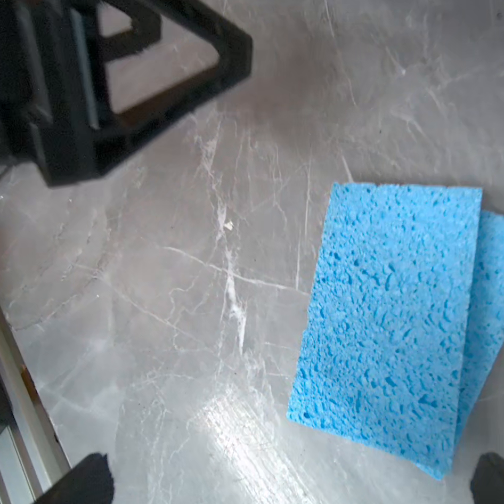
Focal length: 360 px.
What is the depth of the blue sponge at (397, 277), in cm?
16.5
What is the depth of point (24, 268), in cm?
33.5
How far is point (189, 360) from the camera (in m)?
0.242
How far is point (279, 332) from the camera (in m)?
0.223
